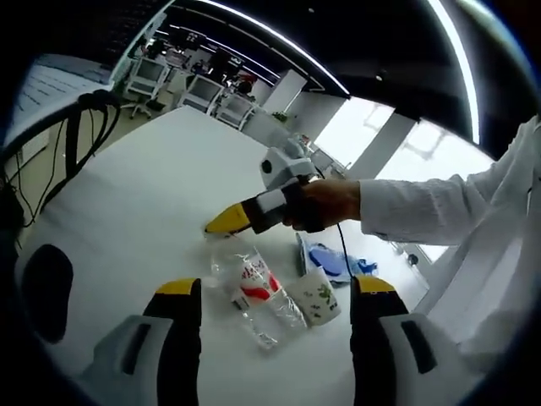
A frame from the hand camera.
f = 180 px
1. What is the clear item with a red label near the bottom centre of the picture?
A plastic bottle
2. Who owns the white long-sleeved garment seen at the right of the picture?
The photo doesn't show who owns it, so I can't tell.
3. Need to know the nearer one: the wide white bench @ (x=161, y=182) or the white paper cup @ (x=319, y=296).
The white paper cup.
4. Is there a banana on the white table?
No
